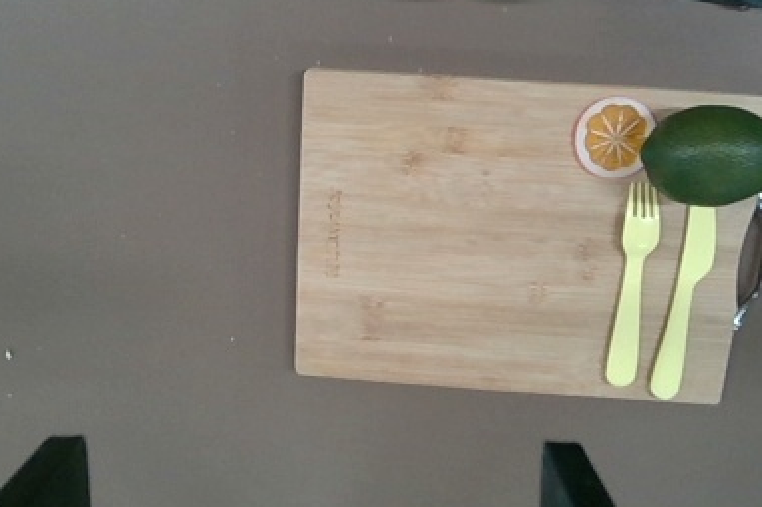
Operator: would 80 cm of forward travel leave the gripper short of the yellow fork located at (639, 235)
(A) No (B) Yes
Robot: A
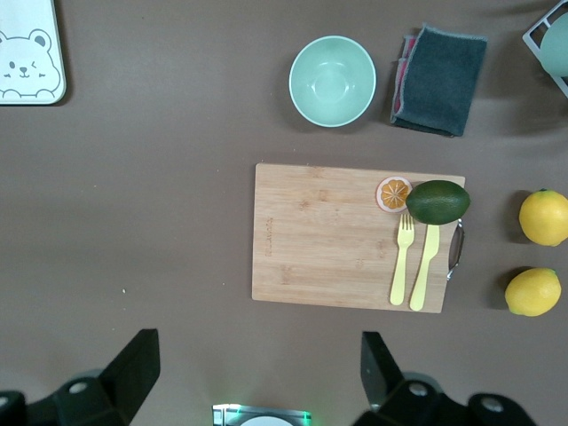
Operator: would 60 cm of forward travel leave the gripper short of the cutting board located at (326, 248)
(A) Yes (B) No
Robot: B
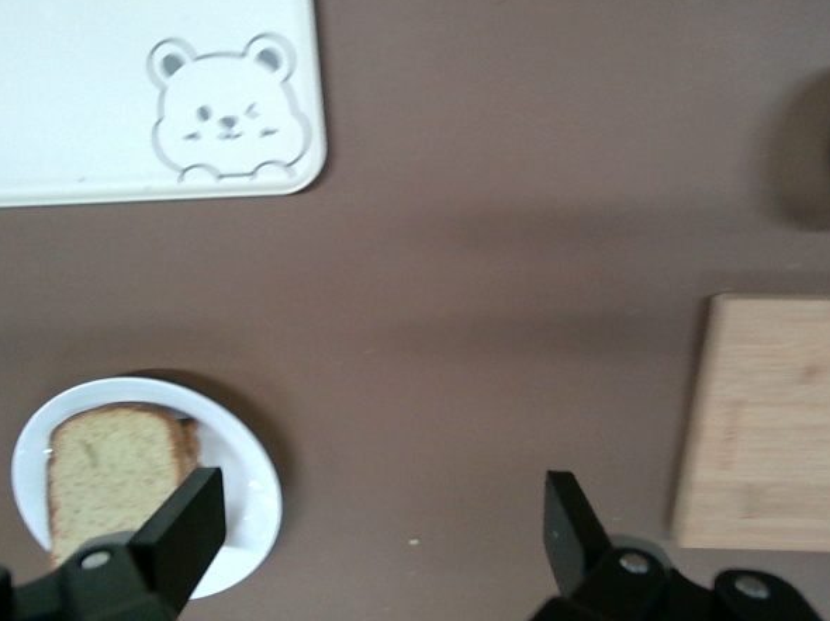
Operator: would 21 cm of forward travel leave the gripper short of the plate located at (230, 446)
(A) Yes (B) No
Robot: A
